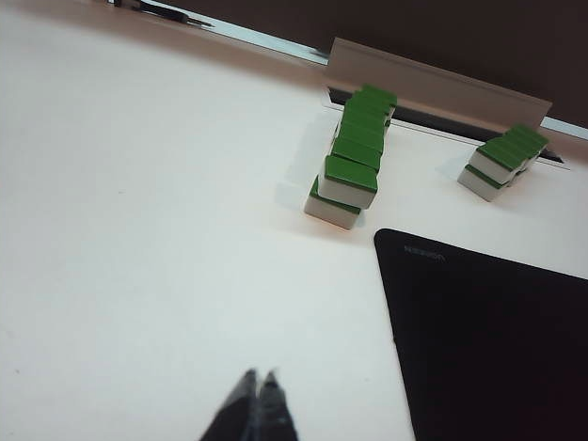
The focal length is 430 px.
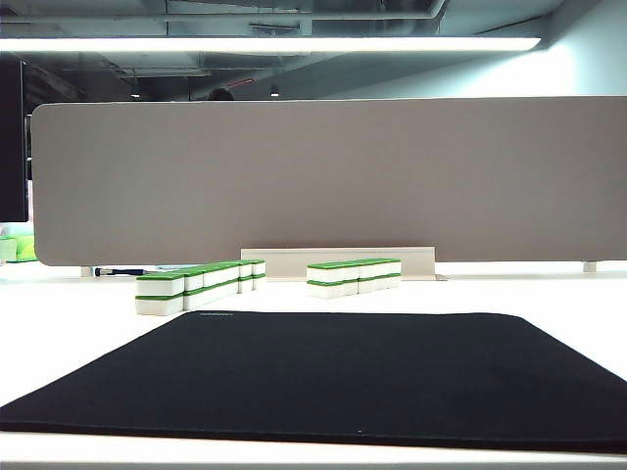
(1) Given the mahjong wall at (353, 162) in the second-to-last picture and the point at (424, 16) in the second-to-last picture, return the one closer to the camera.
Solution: mahjong wall at (353, 162) in the second-to-last picture
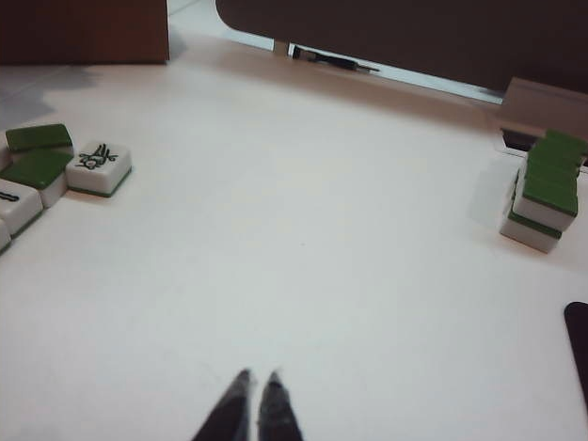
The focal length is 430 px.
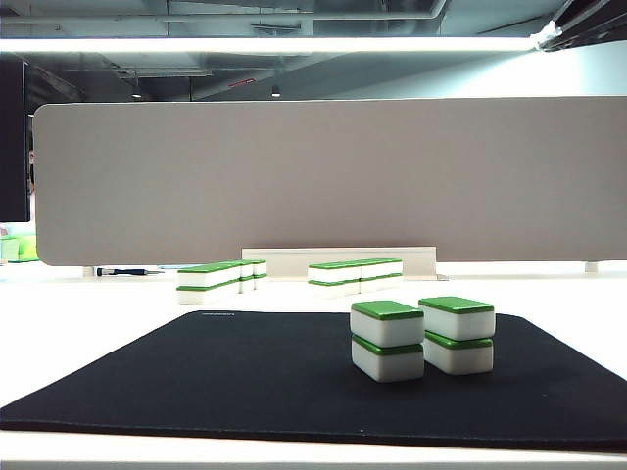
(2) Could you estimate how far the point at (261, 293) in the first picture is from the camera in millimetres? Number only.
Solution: 270
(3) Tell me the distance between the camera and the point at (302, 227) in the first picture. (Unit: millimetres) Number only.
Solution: 336
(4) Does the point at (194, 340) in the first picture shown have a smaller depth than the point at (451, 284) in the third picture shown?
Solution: Yes
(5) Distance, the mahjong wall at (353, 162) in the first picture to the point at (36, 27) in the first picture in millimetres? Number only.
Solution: 383
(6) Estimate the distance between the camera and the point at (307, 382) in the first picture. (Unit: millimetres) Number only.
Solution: 232
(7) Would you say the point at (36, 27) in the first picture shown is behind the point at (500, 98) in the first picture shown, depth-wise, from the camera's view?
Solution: No
